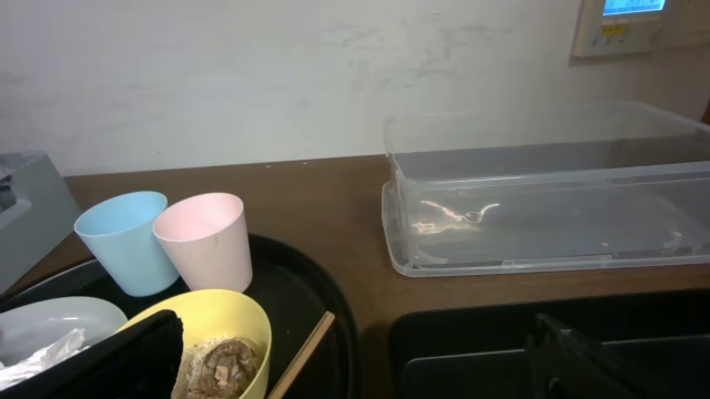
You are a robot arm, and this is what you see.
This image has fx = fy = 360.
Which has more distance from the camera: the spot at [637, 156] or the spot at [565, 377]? The spot at [637, 156]
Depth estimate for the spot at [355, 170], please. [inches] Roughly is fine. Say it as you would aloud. Twenty-three inches
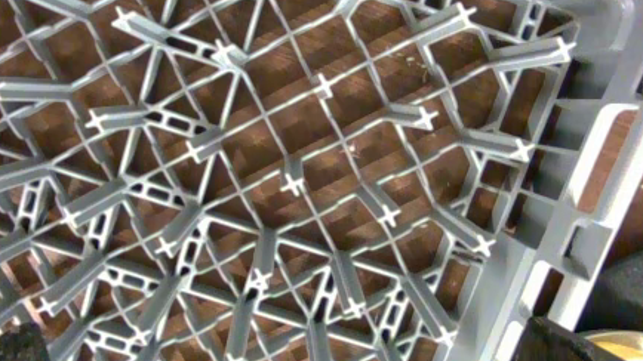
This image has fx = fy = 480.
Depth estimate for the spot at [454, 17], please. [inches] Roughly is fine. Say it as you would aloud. Twelve inches
